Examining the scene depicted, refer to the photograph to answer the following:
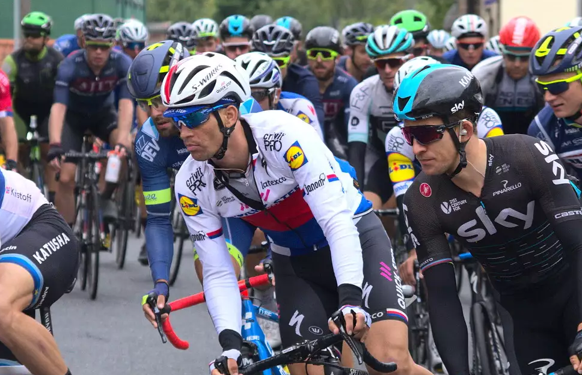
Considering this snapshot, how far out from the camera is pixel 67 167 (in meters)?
11.9

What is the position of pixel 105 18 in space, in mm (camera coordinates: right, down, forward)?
(-1821, -1661, 12257)

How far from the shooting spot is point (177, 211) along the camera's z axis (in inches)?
566

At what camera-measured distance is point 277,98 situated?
7.38 metres

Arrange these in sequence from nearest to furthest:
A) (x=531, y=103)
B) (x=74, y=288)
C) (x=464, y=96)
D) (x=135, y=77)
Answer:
1. (x=464, y=96)
2. (x=135, y=77)
3. (x=531, y=103)
4. (x=74, y=288)

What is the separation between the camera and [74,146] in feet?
41.6

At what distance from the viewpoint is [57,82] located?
12131 millimetres

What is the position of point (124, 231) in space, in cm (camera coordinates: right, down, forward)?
(-177, 46, 1329)

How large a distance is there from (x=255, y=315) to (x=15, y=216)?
51.0 inches

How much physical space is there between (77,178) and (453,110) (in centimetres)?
784

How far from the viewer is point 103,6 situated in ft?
220

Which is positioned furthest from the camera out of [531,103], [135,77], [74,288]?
[74,288]

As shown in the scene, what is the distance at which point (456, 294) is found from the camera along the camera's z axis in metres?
4.75

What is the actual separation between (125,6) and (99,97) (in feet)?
192

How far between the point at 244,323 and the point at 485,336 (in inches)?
60.6

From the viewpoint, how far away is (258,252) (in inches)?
348

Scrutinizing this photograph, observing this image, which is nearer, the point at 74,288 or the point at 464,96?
the point at 464,96

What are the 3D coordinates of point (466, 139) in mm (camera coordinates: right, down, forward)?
(670, -184, 4738)

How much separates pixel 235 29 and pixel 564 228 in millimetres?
6928

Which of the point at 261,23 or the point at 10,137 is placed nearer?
the point at 10,137

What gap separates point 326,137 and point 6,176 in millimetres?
6668

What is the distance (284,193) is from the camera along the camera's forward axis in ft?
17.0

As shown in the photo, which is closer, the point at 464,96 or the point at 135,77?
the point at 464,96
